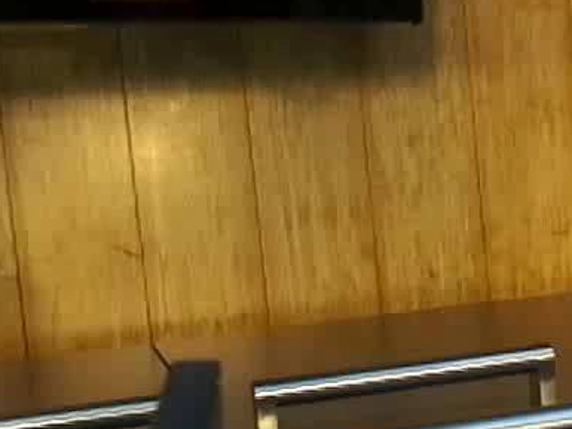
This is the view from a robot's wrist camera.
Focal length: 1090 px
Operator: Which one is closer up, the surface at (403, 410) or the surface at (2, 37)? Reply in plain English.
Robot: Going with the surface at (403, 410).
Operator: Give the 3D distance separating the surface at (2, 37) and the surface at (260, 113). (Unit: metres) Reply in plain English.
Robot: That's roughly 0.32 m.
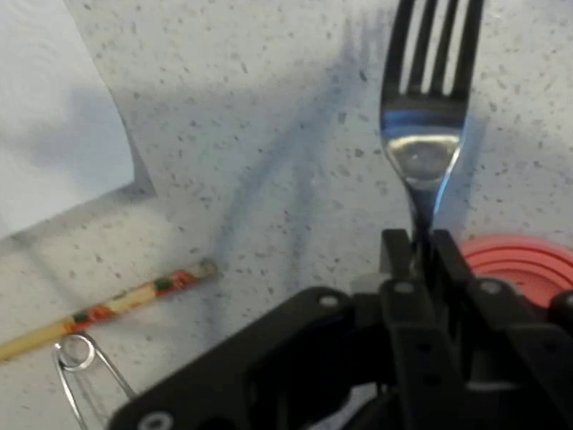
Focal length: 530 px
Operator: Which one is closer up, the surface at (188, 374) or the surface at (38, 26)? Reply in plain English.
Robot: Going with the surface at (188, 374).
Operator: Give the 3D distance separating the surface at (115, 178) and the surface at (264, 163). (Unit: metres) Reply in plain English.
Robot: That's roughly 0.07 m.
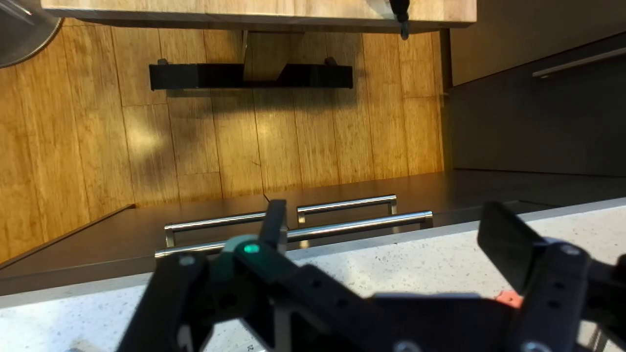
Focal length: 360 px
Operator: Which one is closer up, the surface at (376, 305) or the surface at (343, 58)? Reply in plain English.
Robot: Going with the surface at (376, 305).
Operator: Give the 3D distance separating the surface at (343, 58) and the surface at (376, 305). (Unit: metres) Reply in plain English.
Robot: That's roughly 1.38 m.
